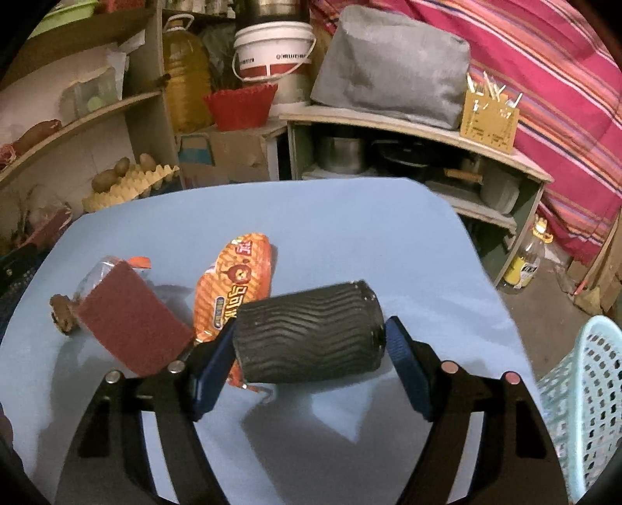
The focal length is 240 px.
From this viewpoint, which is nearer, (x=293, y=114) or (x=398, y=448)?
(x=398, y=448)

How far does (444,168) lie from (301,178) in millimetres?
448

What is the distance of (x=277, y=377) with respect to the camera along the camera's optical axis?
0.107 meters

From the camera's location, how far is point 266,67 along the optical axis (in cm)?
61.7

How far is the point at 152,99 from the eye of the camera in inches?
19.50

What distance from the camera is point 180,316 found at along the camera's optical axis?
0.182 metres

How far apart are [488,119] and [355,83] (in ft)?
1.347

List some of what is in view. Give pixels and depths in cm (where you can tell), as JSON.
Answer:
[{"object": "black ribbed paper cup", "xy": [309, 334], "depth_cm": 10.7}, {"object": "light blue mesh basket", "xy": [582, 389]}, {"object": "pot shelf", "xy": [407, 155], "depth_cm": 62.1}, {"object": "orange snack wrapper", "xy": [233, 284], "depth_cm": 19.9}, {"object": "clear plastic bag", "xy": [93, 272]}]

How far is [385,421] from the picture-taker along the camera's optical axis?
120mm

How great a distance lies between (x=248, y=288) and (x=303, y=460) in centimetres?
14.1

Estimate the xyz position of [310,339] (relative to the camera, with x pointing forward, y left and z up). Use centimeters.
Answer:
(10.6, 0.1, -3.9)

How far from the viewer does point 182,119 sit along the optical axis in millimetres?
633

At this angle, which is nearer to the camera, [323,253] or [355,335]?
[355,335]

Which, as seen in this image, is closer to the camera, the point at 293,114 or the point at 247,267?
the point at 247,267

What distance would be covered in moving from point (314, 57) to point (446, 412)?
0.991 metres

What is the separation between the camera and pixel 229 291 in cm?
19.6

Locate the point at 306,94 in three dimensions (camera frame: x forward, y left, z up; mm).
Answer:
(737, 20, 594)

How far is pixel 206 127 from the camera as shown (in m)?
0.719
